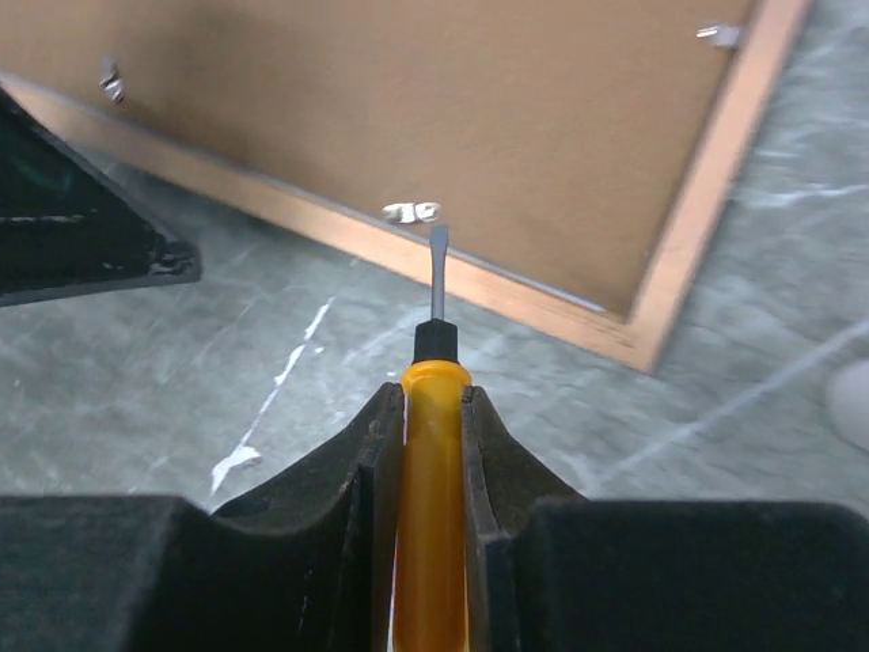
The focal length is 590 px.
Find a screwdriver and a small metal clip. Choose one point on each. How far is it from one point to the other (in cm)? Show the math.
Screwdriver: pixel (435, 379), depth: about 15.0 cm
Small metal clip: pixel (112, 82), depth: about 28.1 cm
Gap across the image: about 20.7 cm
Depth gap = 28.1 - 15.0 = 13.1 cm
Straight-line distance = sqrt(gap across the image^2 + depth gap^2) = sqrt(20.7^2 + 13.1^2) = 24.5 cm
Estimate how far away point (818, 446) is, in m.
0.235
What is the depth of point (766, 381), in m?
0.238
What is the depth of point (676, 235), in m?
0.226
